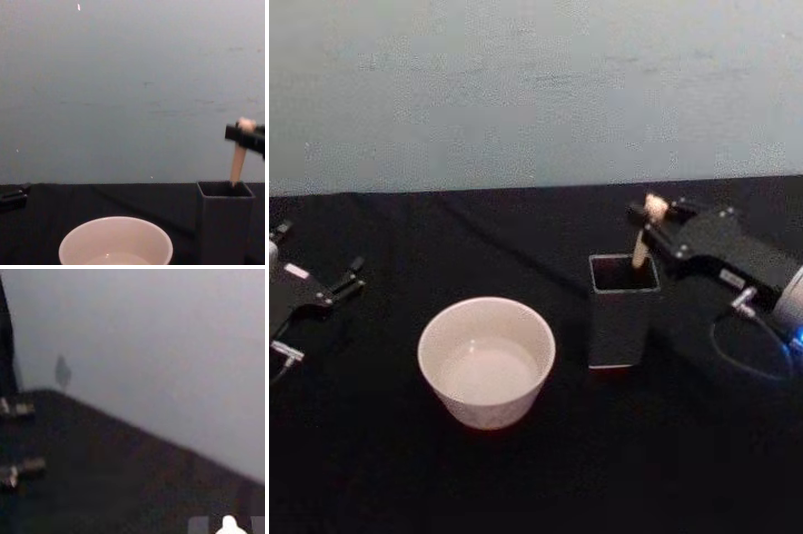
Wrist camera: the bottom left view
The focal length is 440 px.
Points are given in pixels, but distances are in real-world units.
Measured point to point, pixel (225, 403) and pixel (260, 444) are 7.1 centimetres apart.
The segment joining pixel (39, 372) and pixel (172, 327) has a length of 47.7 centimetres.
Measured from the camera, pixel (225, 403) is 56.5 centimetres away.
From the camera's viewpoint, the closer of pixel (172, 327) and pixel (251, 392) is pixel (251, 392).
